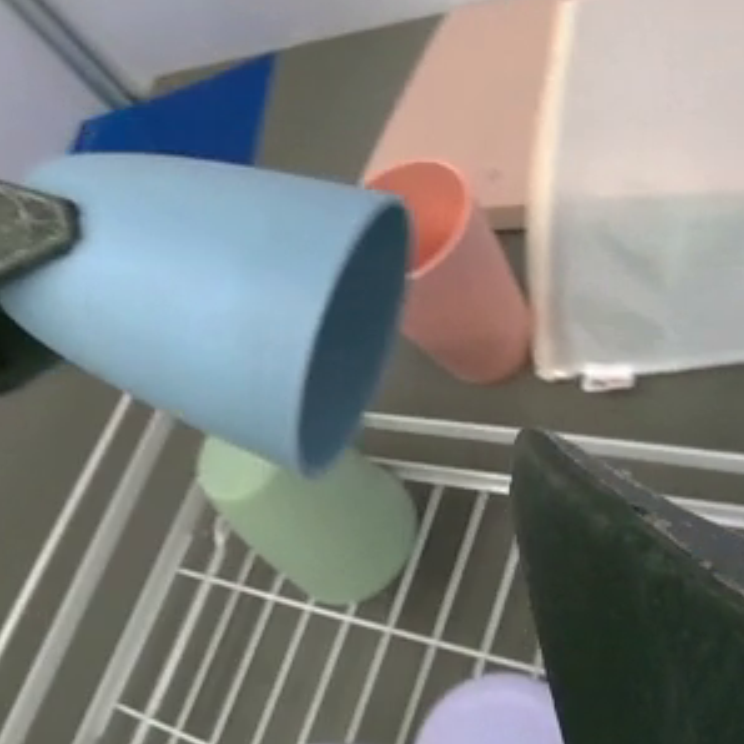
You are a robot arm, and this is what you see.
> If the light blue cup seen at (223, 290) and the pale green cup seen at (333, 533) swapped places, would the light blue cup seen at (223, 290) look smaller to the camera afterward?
yes
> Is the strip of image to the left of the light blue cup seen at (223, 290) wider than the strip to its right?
no
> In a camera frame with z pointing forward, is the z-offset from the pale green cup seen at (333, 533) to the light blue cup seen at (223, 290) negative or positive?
negative
